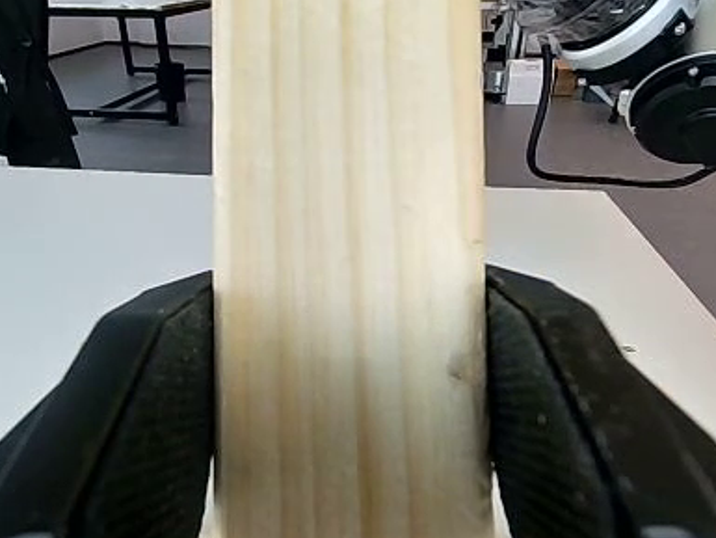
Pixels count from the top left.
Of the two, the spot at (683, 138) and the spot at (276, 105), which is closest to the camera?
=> the spot at (276, 105)
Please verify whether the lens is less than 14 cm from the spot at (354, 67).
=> yes
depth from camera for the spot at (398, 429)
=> 8.4 cm
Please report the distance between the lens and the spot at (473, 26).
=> 8.3 cm
